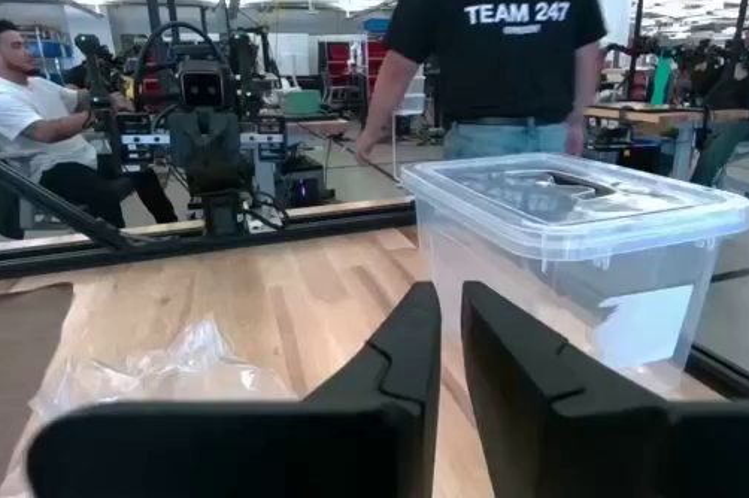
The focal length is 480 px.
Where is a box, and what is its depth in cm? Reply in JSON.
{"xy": [588, 236], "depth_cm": 28.9}
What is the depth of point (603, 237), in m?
0.291
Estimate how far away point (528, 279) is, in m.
0.329
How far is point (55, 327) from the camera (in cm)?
46.4
